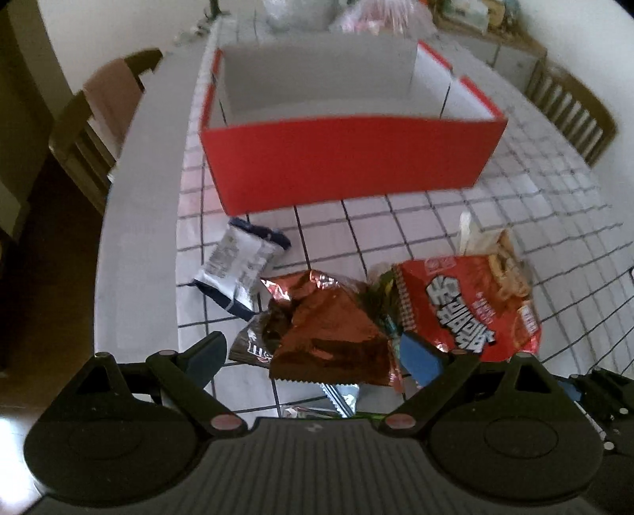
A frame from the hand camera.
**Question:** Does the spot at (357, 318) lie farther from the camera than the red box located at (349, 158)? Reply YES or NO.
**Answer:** NO

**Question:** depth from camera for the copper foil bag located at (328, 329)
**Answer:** The camera is 169 millimeters from the copper foil bag located at (328, 329).

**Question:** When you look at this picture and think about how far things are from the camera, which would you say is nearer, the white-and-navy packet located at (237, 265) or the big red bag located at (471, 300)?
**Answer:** The big red bag sits closer.

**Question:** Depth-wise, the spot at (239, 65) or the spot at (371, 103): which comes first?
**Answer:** The spot at (239, 65).

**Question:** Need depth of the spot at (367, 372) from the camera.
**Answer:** It's about 164 millimeters away.

